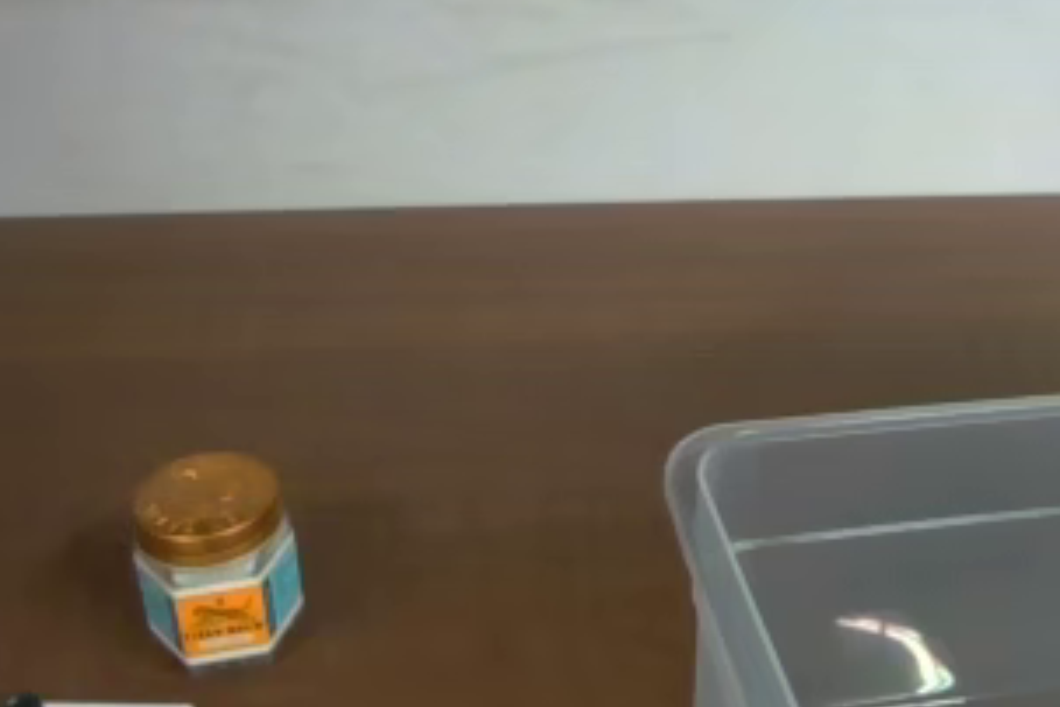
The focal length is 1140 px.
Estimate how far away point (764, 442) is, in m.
0.262
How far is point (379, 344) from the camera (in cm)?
48.9
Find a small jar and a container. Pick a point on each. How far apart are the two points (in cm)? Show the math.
Small jar: pixel (218, 554), depth ≈ 30.5 cm
Container: pixel (981, 568), depth ≈ 29.6 cm
Gap across the image ≈ 20.2 cm
Depth gap = 30.5 − 29.6 = 0.9 cm
Straight-line distance = √(gap across the image² + depth gap²) = √(20.2² + 0.9²) = 20.2 cm
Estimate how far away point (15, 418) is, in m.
0.430
